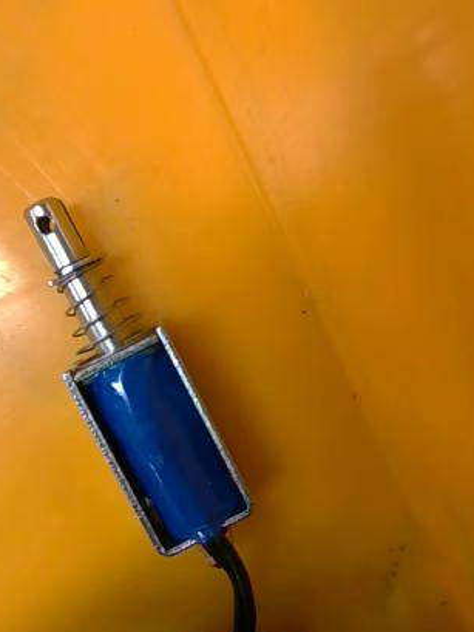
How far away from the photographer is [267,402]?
0.320 ft

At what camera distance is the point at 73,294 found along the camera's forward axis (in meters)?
0.090

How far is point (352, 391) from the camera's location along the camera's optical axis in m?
0.099

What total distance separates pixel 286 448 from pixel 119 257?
40 mm

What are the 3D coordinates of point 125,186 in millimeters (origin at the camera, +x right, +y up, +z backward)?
(-17, 19, -94)

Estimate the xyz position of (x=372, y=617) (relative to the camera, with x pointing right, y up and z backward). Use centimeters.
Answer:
(2.4, -5.2, -10.1)

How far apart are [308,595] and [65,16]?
9.9cm

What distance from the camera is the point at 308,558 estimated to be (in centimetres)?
9.9

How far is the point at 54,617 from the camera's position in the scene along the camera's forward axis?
0.095 metres

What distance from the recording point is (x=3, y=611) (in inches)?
3.69

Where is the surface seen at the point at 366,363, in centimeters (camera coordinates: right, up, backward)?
(2.1, -0.8, -9.6)

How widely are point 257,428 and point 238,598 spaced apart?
2.7 centimetres

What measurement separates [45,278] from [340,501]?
0.195 feet

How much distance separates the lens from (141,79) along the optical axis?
94 mm

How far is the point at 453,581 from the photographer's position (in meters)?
0.101

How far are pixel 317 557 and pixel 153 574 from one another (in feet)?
0.090

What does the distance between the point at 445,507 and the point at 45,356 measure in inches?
2.68

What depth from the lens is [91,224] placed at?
3.70 inches
